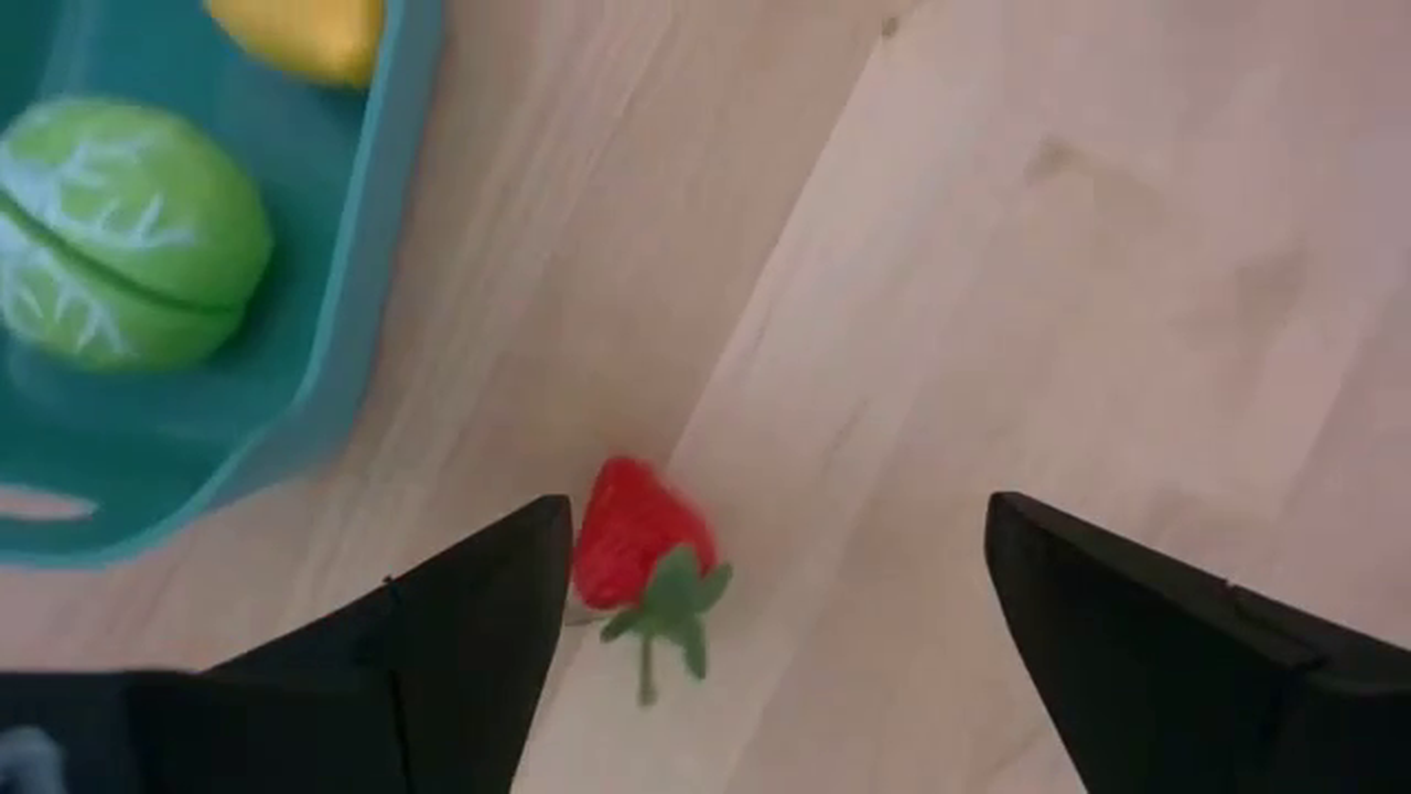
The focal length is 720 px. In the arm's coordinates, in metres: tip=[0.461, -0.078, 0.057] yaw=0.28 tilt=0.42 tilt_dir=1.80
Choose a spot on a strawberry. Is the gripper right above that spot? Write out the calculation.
Strawberry: at (629, 537)
Spot straight below the gripper: (748, 493)
Offset right in the image: about -0.026 m
Offset up in the image: about -0.007 m
Image right, in the arm's axes = (cos(yaw), sin(yaw)) = (cos(0.28), sin(0.28)) = (0.961, 0.276)
Image up, in the arm's axes = (-sin(yaw), cos(yaw)) = (-0.276, 0.961)
Move = offset right * image right + offset up * image up = -0.026 * (0.961, 0.276) + (-0.007) * (-0.276, 0.961) = (-0.023, -0.014) m
Target = tip + move = (0.461, -0.078) + (-0.023, -0.014) = (0.438, -0.092) m
Distance to move = sqrt((-0.023)^2 + (-0.014)^2) = 0.027 m
Lined up (within 0.02 m)? 0.027 >= 0.02, so no
